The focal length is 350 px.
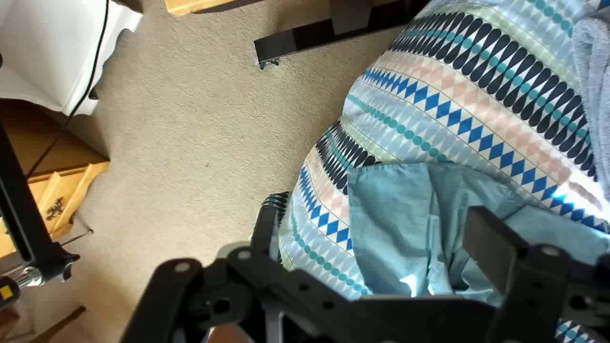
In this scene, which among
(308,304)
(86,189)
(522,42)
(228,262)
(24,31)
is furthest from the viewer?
(86,189)

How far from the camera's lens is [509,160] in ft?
1.09

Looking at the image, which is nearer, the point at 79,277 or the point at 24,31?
the point at 24,31

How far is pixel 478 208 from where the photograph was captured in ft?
0.49

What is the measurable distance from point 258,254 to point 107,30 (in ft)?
3.48

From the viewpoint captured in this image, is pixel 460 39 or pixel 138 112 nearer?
pixel 460 39

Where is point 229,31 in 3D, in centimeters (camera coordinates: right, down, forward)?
(-21.1, -38.5, 94.6)

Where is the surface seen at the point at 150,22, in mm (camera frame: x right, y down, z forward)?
(-439, -423, 977)

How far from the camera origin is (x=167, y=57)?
0.99 meters

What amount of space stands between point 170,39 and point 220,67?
16.3 centimetres

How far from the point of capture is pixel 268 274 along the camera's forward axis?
0.10 metres

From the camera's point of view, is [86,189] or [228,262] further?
[86,189]

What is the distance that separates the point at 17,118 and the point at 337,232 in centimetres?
112.3

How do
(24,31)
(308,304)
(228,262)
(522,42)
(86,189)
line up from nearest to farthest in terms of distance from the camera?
1. (308,304)
2. (228,262)
3. (522,42)
4. (24,31)
5. (86,189)

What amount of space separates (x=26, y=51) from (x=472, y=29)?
1.16 m

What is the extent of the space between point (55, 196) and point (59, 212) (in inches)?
3.97

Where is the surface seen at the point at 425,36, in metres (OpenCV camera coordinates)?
(0.125, -0.145, 0.369)

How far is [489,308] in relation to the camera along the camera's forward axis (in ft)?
0.30

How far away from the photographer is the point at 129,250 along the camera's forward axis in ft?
3.81

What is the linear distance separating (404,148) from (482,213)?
21.2 cm

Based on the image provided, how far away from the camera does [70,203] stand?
3.581 ft

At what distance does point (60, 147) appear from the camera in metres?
1.03

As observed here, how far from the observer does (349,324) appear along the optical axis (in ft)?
0.25
